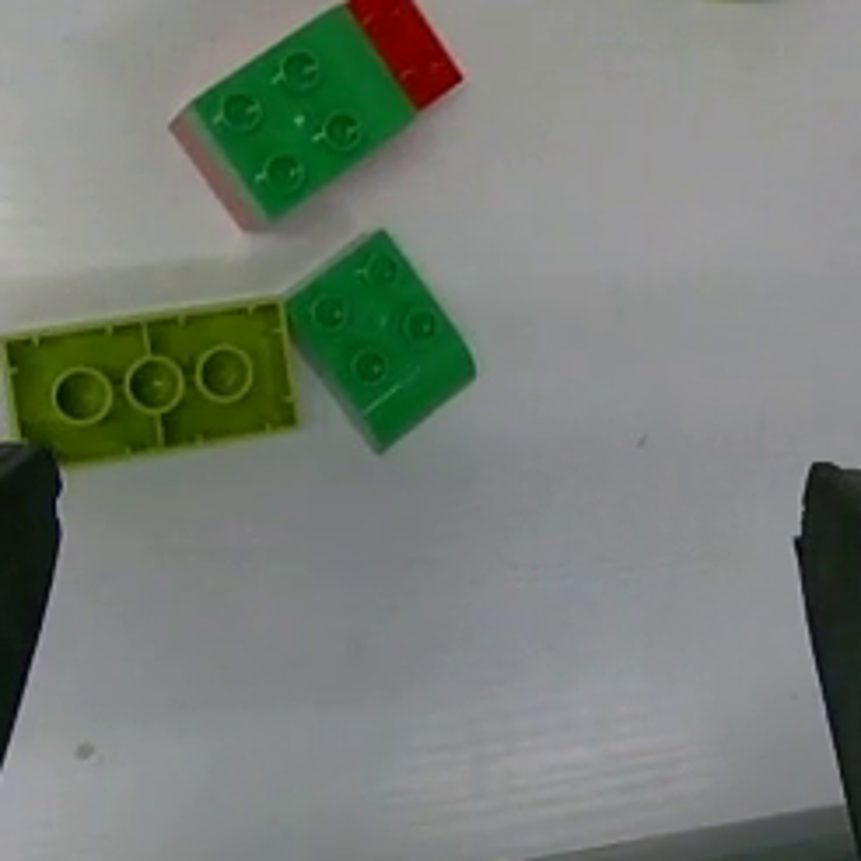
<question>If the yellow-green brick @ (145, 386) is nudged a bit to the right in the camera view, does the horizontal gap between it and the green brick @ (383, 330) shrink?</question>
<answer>yes</answer>
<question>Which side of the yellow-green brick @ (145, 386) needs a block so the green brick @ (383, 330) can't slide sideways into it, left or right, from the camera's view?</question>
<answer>right</answer>
